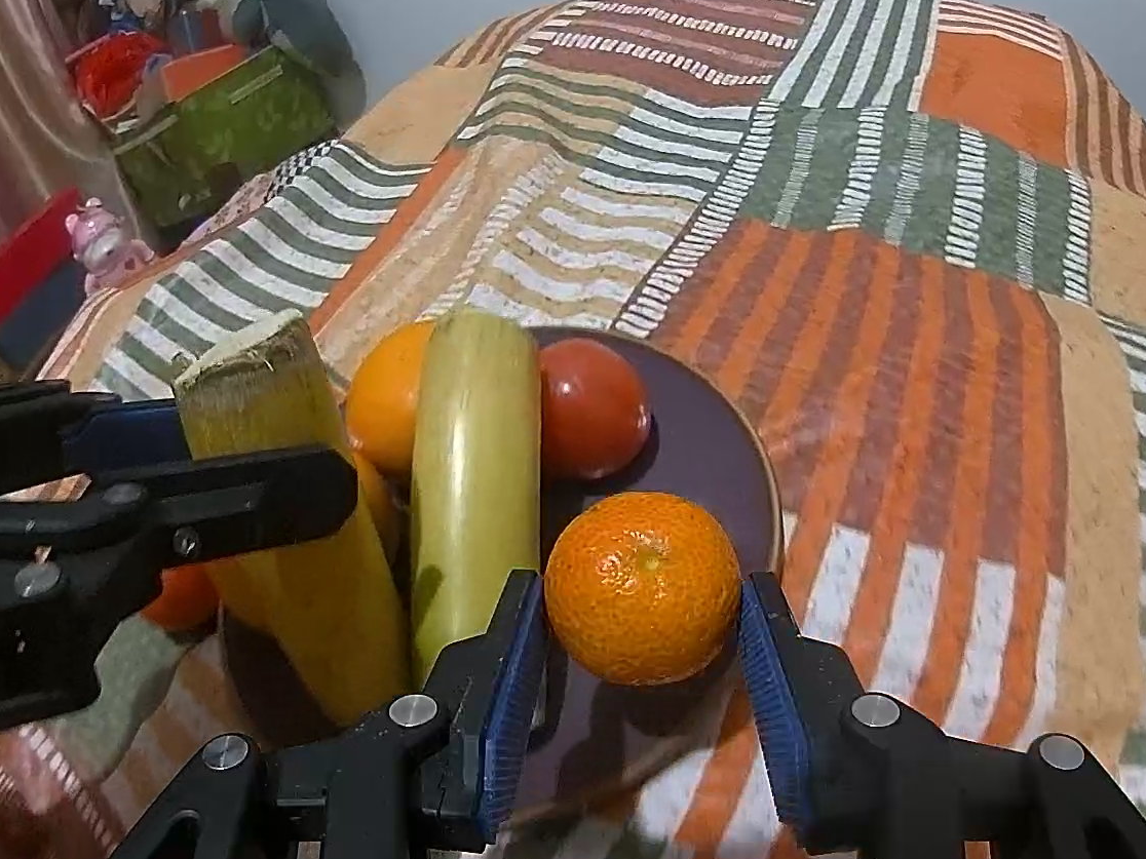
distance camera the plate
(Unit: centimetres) Around 19.7 centimeters
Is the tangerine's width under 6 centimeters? Yes
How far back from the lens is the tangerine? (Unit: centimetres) Around 10.6 centimeters
